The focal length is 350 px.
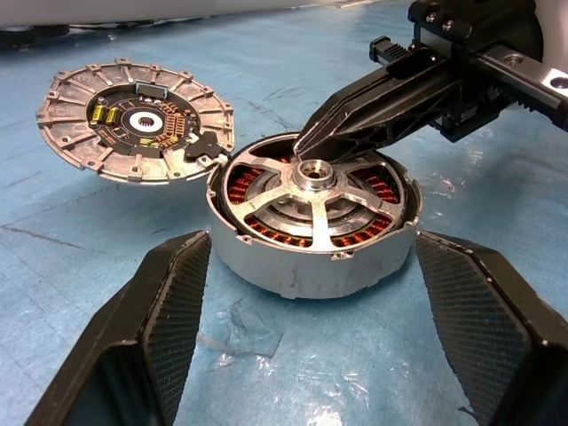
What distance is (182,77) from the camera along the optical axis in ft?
0.656

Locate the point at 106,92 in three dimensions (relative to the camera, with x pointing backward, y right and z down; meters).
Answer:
(-0.177, -0.090, -0.063)

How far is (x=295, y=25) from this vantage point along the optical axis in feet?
1.971

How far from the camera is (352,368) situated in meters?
0.118

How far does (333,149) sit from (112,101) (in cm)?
11.6

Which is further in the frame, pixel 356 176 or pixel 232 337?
pixel 356 176

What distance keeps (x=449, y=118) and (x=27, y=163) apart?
0.245 metres

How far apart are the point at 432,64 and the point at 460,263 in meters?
0.105

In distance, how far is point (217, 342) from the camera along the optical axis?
12.4 cm

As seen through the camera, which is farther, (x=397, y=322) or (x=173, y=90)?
(x=173, y=90)

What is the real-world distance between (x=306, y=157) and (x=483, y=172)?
141mm

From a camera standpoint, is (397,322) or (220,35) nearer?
(397,322)

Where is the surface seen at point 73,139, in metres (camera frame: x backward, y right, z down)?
(-0.146, -0.088, -0.032)

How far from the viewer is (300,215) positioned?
14.0 cm

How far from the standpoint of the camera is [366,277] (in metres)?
0.130

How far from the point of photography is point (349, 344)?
0.411 feet

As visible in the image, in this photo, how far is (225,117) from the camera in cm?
19.1

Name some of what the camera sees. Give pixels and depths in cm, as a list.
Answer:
- motor housing (302, 267): 12.0 cm
- spoked rotor (313, 197): 14.3 cm
